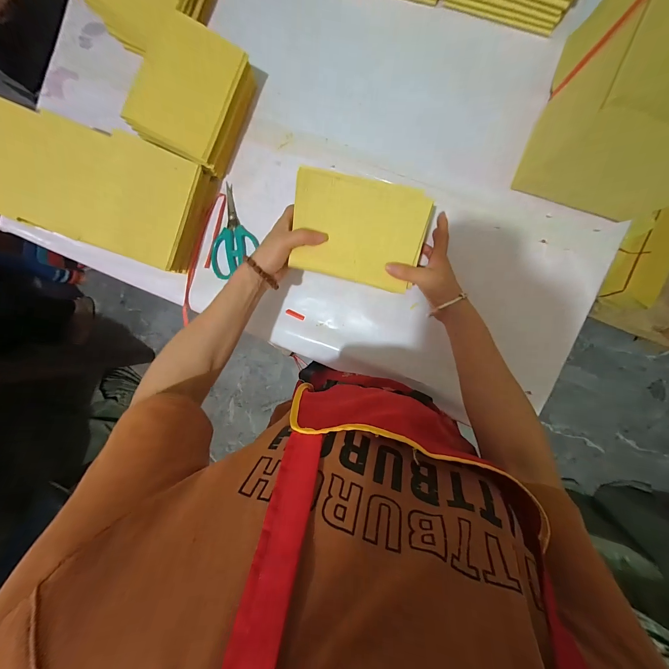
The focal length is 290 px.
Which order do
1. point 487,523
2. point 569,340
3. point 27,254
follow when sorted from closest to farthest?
point 487,523 < point 569,340 < point 27,254

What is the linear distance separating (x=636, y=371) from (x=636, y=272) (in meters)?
0.54

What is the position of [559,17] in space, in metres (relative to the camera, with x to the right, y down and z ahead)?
(0.307, -0.432, 0.397)

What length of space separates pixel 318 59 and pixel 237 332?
0.46 metres

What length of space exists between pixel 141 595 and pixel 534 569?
223 millimetres

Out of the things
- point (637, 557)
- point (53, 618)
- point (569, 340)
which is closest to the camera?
point (53, 618)

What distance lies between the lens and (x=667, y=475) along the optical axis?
1338 mm

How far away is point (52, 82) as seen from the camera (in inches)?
20.75

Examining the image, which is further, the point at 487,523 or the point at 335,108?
the point at 335,108

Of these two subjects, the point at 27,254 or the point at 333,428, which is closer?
the point at 333,428

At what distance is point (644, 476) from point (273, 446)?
1.98 metres

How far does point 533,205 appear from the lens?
444mm

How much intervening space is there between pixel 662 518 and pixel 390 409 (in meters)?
1.68

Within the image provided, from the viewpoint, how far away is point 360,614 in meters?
0.14

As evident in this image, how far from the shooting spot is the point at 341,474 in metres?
0.20

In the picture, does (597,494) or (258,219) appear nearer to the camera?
(258,219)

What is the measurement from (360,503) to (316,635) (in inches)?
2.71

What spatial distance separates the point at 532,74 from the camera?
429mm

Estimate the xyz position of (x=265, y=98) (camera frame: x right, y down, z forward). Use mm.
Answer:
(-113, -390, 481)

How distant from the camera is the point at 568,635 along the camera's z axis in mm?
158

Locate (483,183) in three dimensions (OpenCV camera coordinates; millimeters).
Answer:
(240, -243, 470)

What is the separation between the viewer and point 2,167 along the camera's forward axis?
494 millimetres

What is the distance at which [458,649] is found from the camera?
0.14 m
